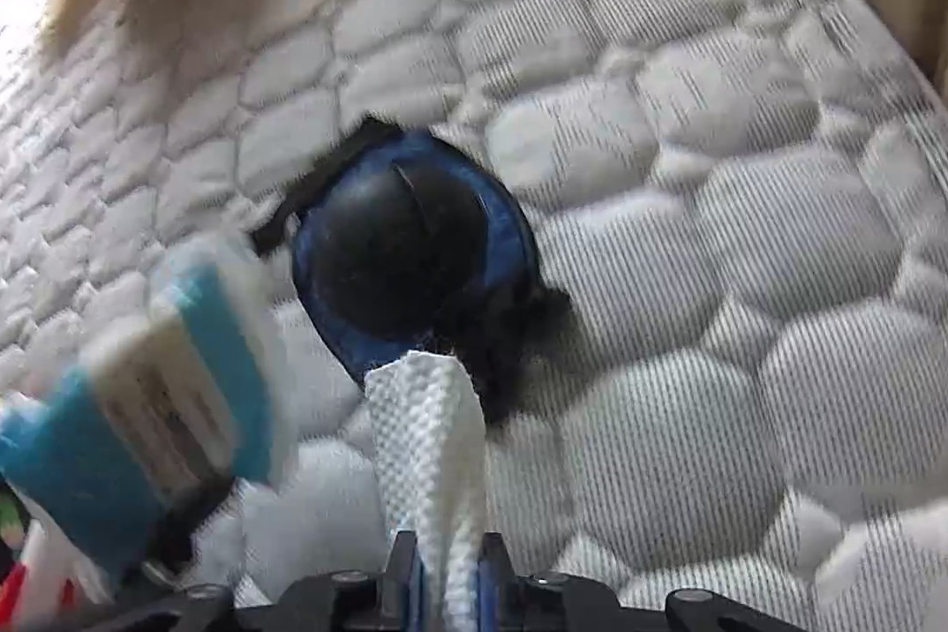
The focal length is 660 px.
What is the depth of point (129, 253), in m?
0.372
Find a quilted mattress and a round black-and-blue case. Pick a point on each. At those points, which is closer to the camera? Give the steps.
Quilted mattress: at (752, 294), depth ≈ 20.5 cm
Round black-and-blue case: at (412, 267), depth ≈ 24.0 cm
Comparison: 20.5 < 24.0
Closer to the camera: quilted mattress
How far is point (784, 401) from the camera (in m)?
0.191
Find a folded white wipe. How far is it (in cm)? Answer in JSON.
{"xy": [434, 470], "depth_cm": 13.3}
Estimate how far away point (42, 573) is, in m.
0.283
